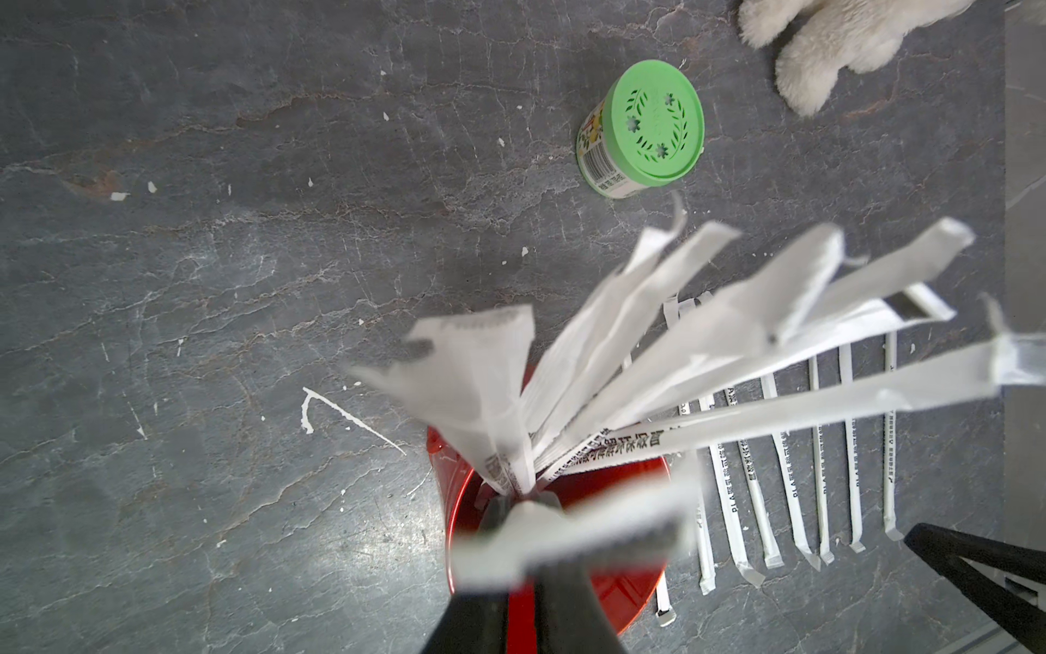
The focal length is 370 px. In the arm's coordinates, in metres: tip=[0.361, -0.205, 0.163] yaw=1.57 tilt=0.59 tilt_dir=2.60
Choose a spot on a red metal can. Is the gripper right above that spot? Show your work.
Red metal can: at (622, 588)
Spot straight below the gripper: (446, 404)
Gap right in the picture ≈ 0.058 m
Gap up in the picture ≈ -0.055 m
Picture right, in the arm's axes = (cos(yaw), sin(yaw)) = (cos(1.57), sin(1.57)) = (0.001, 1.000)
Picture up, in the arm's axes = (-sin(yaw), cos(yaw)) = (-1.000, 0.001)
Move = gap right × picture right + gap up × picture up = 0.058 × (0.001, 1.000) + (-0.055) × (-1.000, 0.001) = (0.055, 0.058) m
Goal = tip + move = (0.361, -0.205) + (0.055, 0.058) = (0.416, -0.147) m
Distance to move = √(0.055² + 0.058²) = 0.080 m
Lined up (within 0.02 m)? 0.080 ≥ 0.02, so no
